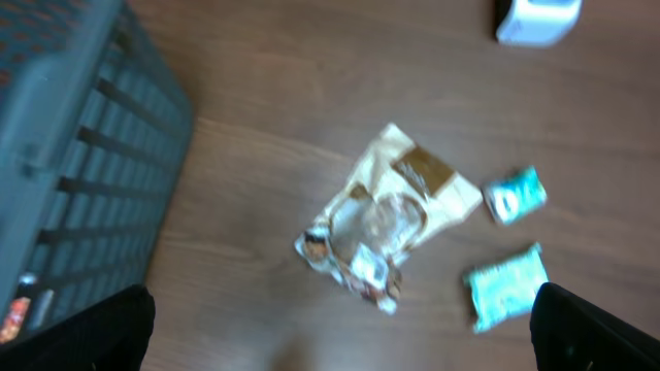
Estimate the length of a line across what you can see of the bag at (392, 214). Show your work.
Physical span ≈ 21.4 cm
Opposite edges: (339, 284), (437, 157)
Span in the image = √((437 - 339)² + (284 - 157)²) = 160 px
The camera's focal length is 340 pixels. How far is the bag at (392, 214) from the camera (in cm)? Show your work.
Distance = focal length × physical span / span in the image = 340 × 21.4 / 160 = 45.5 cm
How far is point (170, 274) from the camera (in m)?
0.444
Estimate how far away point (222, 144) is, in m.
0.465
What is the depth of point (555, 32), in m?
0.465
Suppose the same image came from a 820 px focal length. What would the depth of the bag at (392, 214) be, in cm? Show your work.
Distance = focal length × physical span / span in the image = 820 × 21.4 / 160 = 109.7 cm
